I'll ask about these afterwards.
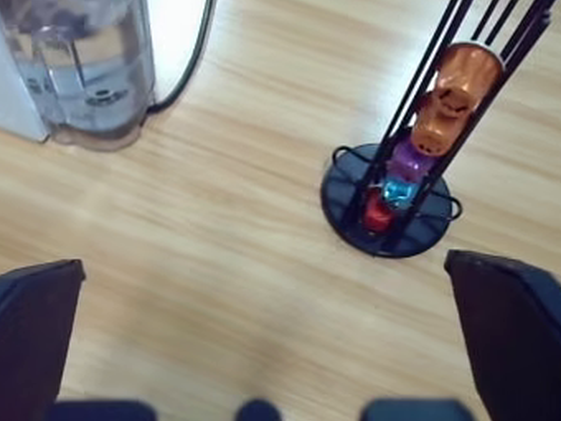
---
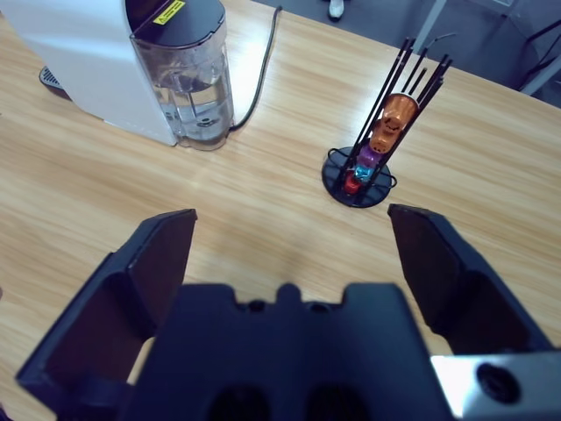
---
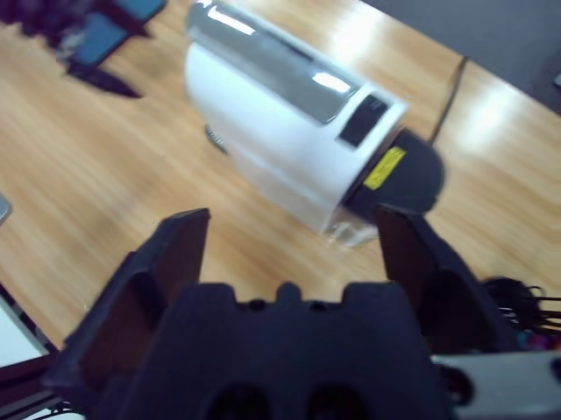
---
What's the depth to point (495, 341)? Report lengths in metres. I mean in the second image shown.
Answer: The distance between the lens and point (495, 341) is 0.066 metres.
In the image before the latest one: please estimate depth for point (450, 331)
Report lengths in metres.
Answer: Point (450, 331) has a depth from the camera of 0.083 metres.
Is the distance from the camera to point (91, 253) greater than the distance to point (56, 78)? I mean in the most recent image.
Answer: no
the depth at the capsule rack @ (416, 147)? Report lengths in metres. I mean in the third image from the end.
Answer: The capsule rack @ (416, 147) lies at roughly 0.312 metres from the camera.
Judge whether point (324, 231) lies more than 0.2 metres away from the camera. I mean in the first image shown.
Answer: yes
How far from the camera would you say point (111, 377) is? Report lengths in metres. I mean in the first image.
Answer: The estimated depth of point (111, 377) from the camera is 0.321 metres.
